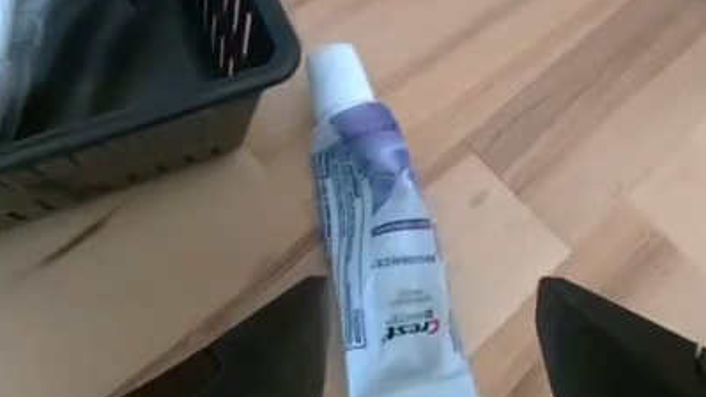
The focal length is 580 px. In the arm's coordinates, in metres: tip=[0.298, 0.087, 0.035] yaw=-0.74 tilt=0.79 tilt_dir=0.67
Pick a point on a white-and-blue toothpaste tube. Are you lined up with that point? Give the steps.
White-and-blue toothpaste tube: pixel (406, 360)
Spot straight below the gripper: (409, 338)
Gap right in the picture ≈ 0.000 m
Gap up in the picture ≈ -0.004 m
Picture right, in the arm's axes = (cos(yaw), sin(yaw)) = (cos(-0.74), sin(-0.74)) = (0.738, -0.674)
Picture up, in the arm's axes = (-sin(yaw), cos(yaw)) = (0.674, 0.738)
Move = gap right · picture right + gap up · picture up = 0.000 · (0.738, -0.674) + (-0.004) · (0.674, 0.738) = (-0.003, -0.003) m
Goal = tip + move = (0.298, 0.087) + (-0.003, -0.003) = (0.295, 0.084) m
Length of the move = √((-0.003)² + (-0.003)²) = 0.004 m
Lined up (within 0.02 m)? 0.004 < 0.02, so yes
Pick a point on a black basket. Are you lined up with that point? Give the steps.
Black basket: pixel (84, 155)
Spot straight below the gripper: (409, 338)
Gap right in the picture ≈ -0.070 m
Gap up in the picture ≈ 0.027 m
Picture right, in the arm's axes = (cos(yaw), sin(yaw)) = (cos(-0.74), sin(-0.74)) = (0.738, -0.674)
Picture up, in the arm's axes = (-sin(yaw), cos(yaw)) = (0.674, 0.738)
Move = gap right · picture right + gap up · picture up = -0.070 · (0.738, -0.674) + 0.027 · (0.674, 0.738) = (-0.033, 0.067) m
Goal = tip + move = (0.298, 0.087) + (-0.033, 0.067) = (0.265, 0.154) m
Length of the move = √((-0.033)² + 0.067²) = 0.075 m
Lined up (within 0.02 m)? 0.075 ≥ 0.02, so no
